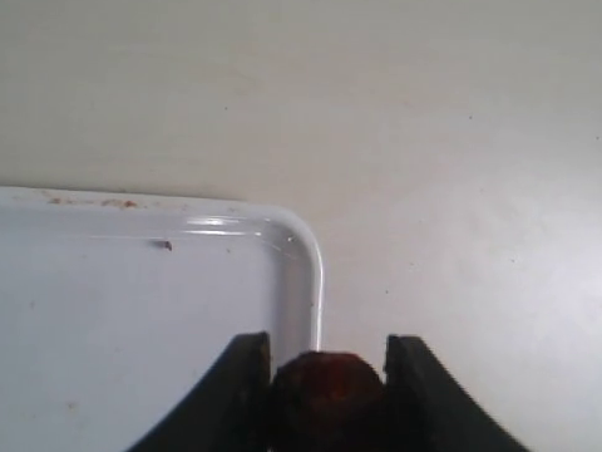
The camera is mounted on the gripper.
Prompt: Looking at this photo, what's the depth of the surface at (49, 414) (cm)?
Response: 23 cm

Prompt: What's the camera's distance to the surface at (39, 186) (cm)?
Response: 23 cm

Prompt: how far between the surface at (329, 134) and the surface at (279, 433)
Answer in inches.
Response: 8 in

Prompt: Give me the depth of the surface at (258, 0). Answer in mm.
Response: 272 mm

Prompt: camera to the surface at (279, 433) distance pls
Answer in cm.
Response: 11 cm

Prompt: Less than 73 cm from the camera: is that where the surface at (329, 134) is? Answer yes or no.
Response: yes

